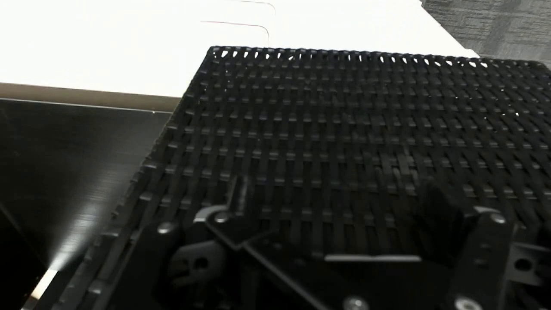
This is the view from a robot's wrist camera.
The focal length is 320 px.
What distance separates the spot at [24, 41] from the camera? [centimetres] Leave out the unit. 43.7
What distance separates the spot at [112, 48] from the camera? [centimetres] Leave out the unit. 44.0
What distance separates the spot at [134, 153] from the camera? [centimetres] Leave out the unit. 41.7
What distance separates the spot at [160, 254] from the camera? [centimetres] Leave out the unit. 9.5
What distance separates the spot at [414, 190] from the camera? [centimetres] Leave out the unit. 17.5
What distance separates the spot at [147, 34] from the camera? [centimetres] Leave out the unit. 48.7
